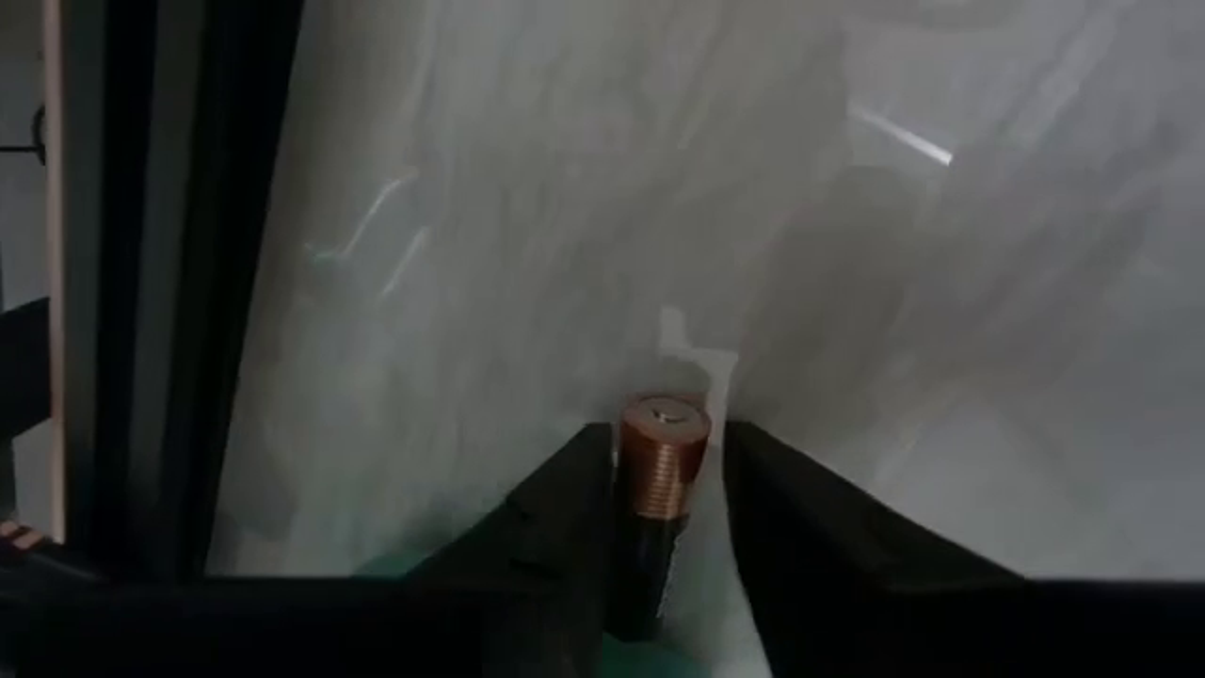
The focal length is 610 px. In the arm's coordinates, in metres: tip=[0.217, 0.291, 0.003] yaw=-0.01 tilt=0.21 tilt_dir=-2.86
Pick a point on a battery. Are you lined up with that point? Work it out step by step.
Battery: at (658, 494)
Where the gripper would land: (662, 451)
Offset right in the picture: about 0.001 m
Offset up in the picture: about 0.002 m
Picture right, in the arm's axes = (cos(yaw), sin(yaw)) = (cos(-0.01), sin(-0.01)) = (1.000, -0.010)
Picture up, in the arm's axes = (-sin(yaw), cos(yaw)) = (0.010, 1.000)
Move = offset right * picture right + offset up * picture up = 0.001 * (1.000, -0.010) + 0.002 * (0.010, 1.000) = (0.001, 0.002) m
Goal = tip + move = (0.217, 0.291) + (0.001, 0.002) = (0.218, 0.293) m
Distance to move = sqrt(0.001^2 + 0.002^2) = 0.002 m
Lined up (within 0.02 m)? 0.002 < 0.02, so yes
